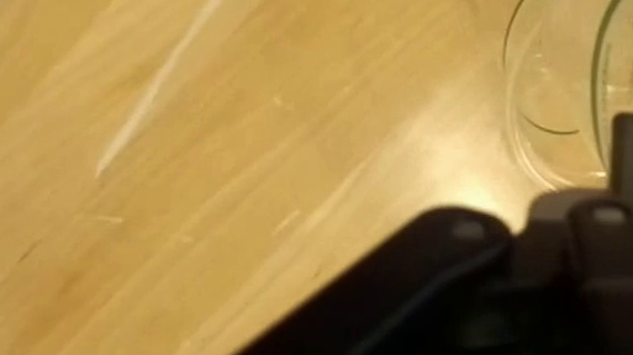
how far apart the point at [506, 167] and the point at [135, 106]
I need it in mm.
169 mm.
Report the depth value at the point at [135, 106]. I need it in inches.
15.9 in.
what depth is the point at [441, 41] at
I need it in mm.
399 mm.
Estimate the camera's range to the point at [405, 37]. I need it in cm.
39.8 cm.
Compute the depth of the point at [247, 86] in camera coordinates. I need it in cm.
40.3 cm.
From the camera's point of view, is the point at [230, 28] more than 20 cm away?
Yes.
